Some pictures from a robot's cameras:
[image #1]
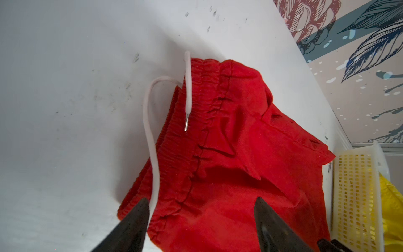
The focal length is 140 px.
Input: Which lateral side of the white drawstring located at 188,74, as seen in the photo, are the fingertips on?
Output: right
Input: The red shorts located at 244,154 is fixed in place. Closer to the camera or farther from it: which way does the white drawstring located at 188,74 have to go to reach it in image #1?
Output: farther
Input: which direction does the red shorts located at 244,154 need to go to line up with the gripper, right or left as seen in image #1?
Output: left
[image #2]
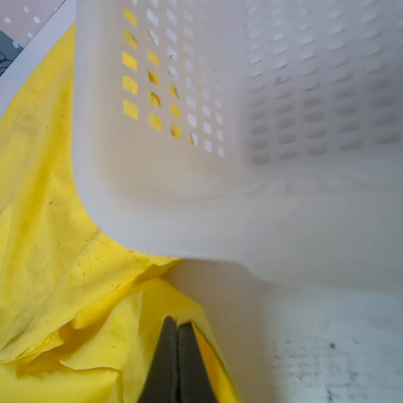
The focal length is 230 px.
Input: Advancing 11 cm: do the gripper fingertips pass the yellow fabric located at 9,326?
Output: yes
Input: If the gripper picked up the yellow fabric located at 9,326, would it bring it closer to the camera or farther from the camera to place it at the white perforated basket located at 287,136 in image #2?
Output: closer
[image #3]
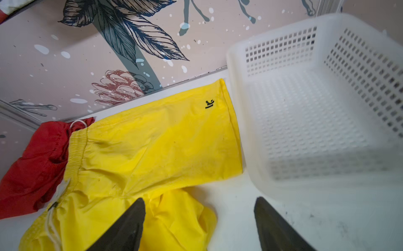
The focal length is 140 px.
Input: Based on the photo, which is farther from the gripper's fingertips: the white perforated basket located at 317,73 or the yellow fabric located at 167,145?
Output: the white perforated basket
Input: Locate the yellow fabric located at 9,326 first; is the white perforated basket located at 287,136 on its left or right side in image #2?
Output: right
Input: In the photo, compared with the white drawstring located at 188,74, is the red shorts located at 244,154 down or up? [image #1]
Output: down
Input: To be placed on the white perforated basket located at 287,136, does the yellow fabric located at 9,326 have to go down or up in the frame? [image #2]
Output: up
